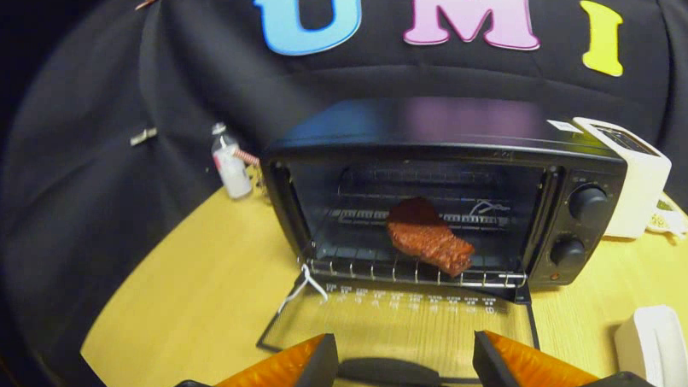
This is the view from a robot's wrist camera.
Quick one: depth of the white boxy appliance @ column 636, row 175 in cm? 20.9 cm
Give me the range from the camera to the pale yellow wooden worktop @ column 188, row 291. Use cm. 35.8 cm
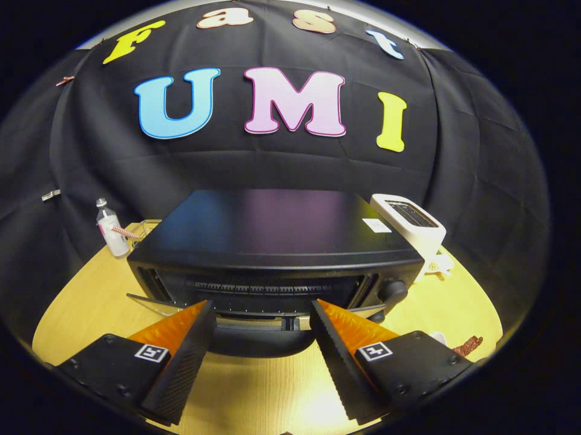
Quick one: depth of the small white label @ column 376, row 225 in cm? 23.7 cm
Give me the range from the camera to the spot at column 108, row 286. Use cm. 27.2 cm
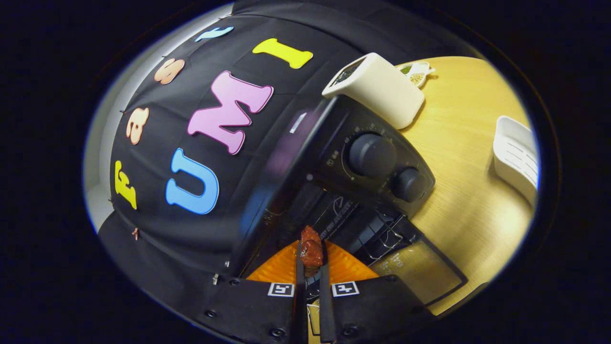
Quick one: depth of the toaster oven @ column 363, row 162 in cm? 10.3 cm
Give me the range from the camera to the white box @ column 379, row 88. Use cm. 19.2 cm
